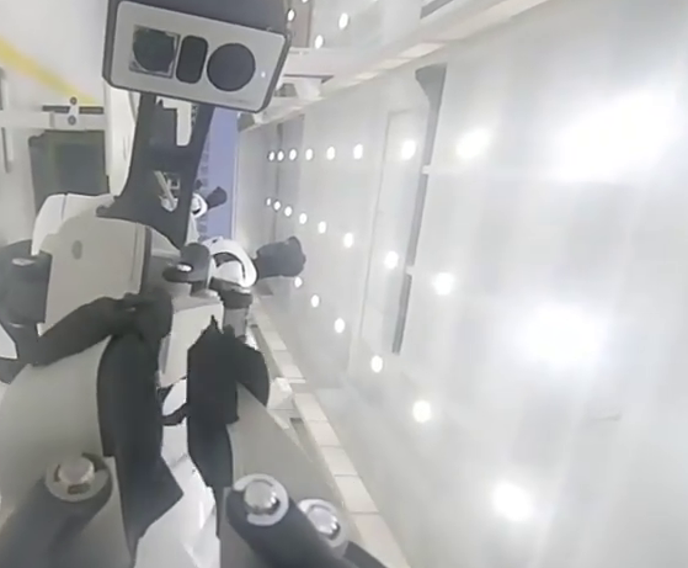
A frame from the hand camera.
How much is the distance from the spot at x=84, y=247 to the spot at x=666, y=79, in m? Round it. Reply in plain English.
In the real scene, the spot at x=84, y=247 and the spot at x=666, y=79 are separated by 5.6 meters, point to point.

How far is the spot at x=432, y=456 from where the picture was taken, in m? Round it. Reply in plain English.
Looking through the camera, the spot at x=432, y=456 is about 6.1 meters away.

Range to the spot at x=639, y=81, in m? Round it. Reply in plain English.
Looking through the camera, the spot at x=639, y=81 is about 5.3 meters away.

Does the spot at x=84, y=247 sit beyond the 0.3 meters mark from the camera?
no

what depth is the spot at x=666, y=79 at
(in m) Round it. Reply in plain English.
The spot at x=666, y=79 is at a depth of 5.1 meters.

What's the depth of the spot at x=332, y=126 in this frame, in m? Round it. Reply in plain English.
The spot at x=332, y=126 appears at a camera distance of 7.4 meters.

